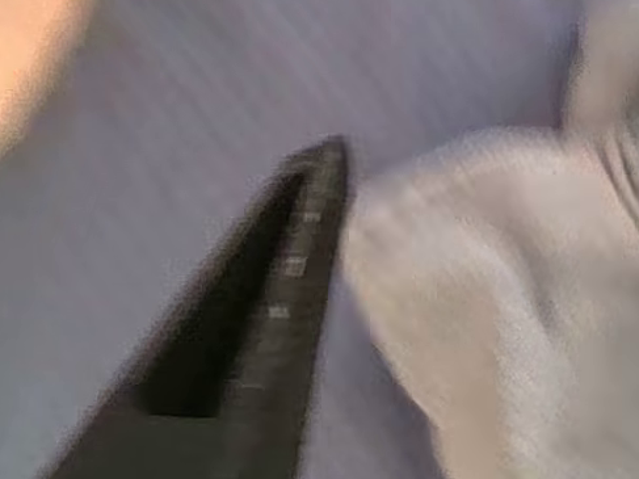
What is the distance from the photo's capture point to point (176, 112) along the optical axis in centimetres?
28.6

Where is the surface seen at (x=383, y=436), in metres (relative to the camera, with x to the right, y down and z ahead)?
(0.021, 0.061, 0.271)

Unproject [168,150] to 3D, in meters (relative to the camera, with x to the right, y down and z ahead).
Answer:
(-0.045, -0.028, 0.282)

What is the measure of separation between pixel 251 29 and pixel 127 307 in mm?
101

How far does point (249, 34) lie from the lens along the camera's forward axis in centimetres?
29.6

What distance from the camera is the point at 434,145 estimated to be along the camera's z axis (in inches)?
11.71

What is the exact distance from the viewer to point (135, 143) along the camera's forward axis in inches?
11.08

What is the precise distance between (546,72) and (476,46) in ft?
0.095

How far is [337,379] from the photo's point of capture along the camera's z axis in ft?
0.897

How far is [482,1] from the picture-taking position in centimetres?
31.6

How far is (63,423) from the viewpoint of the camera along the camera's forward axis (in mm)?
266

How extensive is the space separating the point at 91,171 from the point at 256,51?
6.6 cm

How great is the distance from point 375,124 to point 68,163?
0.097 m

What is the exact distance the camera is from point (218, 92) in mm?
289
